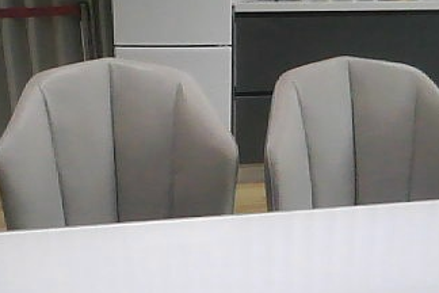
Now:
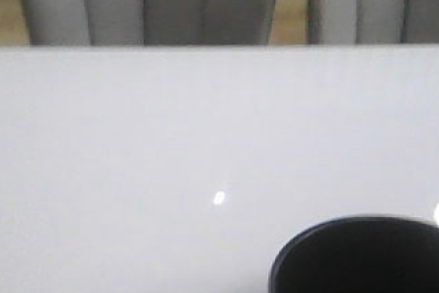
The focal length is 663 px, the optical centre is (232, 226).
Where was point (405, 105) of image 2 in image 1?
[361, 253]
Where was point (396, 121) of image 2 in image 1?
[354, 267]
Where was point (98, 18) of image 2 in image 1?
[73, 210]
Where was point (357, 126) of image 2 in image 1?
[318, 274]
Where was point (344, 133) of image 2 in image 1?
[307, 281]
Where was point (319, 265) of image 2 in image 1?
out of view
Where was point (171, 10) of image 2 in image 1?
[141, 197]
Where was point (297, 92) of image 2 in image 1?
[260, 250]
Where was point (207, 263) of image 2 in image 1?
out of view
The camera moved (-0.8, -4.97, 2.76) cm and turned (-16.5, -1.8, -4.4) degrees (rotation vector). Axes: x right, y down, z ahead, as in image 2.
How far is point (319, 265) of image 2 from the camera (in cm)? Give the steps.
Match in image 1: out of view, so can't triangulate
Depth ~ 47.5 cm
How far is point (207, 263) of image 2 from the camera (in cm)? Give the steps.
Match in image 1: out of view, so can't triangulate
Depth ~ 54.9 cm
